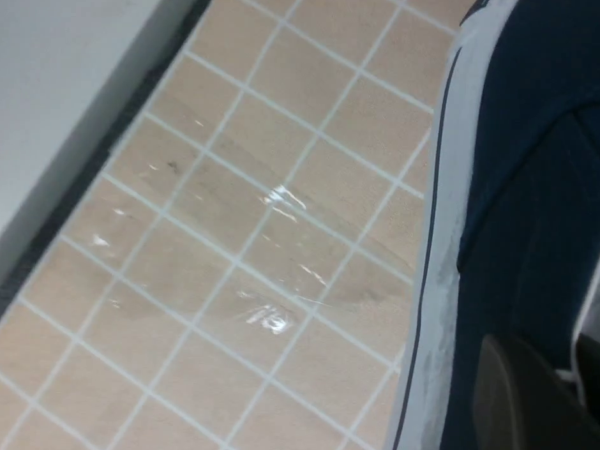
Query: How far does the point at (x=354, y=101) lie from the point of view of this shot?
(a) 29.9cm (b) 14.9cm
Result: (a)
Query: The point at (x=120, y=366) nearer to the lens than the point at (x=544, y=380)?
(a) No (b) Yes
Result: (a)
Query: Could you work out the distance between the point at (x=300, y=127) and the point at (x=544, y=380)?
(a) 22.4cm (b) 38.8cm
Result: (a)
